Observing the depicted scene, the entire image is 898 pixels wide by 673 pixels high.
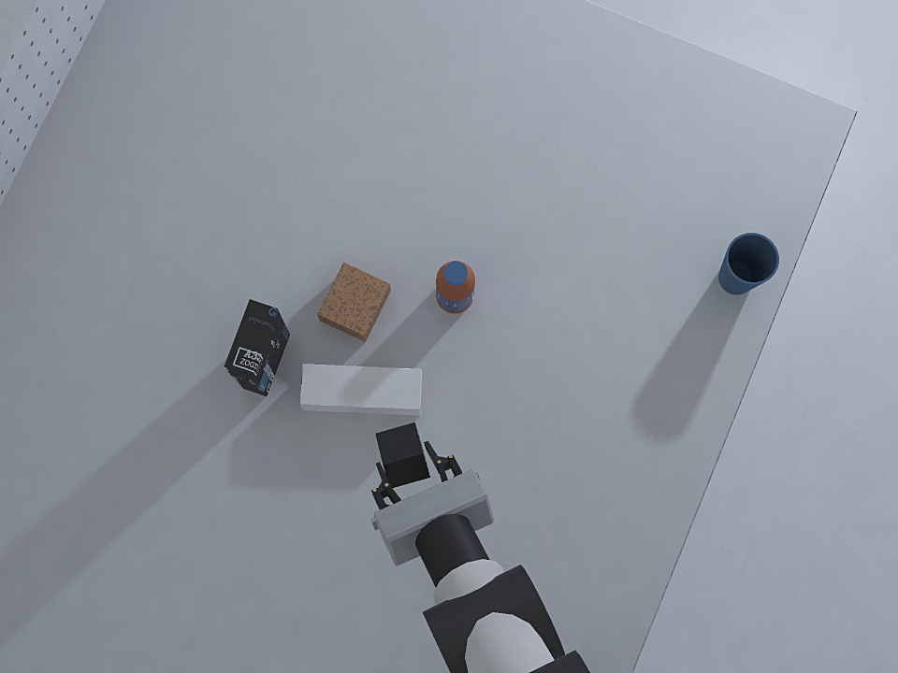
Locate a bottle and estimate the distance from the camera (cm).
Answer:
(455,287), 190.3 cm

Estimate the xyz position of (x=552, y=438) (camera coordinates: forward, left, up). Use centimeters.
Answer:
(198.1, -13.8, -13.6)

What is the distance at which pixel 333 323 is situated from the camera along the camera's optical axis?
6.495 ft

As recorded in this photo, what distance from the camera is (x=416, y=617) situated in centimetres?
193.5

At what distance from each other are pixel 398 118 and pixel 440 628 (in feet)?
2.621

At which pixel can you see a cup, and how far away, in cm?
(747, 263), 201.6 cm

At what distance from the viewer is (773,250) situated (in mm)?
1928

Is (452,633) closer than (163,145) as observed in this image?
Yes

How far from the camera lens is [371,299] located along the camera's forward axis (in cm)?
197.1

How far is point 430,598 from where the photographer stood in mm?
1940

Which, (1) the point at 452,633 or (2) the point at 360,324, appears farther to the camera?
(2) the point at 360,324

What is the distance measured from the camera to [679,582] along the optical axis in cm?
280.5

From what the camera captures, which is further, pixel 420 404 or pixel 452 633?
pixel 420 404

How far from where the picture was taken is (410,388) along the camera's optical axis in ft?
6.356

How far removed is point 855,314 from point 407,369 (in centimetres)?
128.9

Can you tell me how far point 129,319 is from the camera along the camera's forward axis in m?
2.007

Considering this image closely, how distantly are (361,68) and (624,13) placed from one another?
43.17 inches

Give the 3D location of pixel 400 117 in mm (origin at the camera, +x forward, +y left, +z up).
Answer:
(2066, 67, 305)

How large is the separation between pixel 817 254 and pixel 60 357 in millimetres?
1569
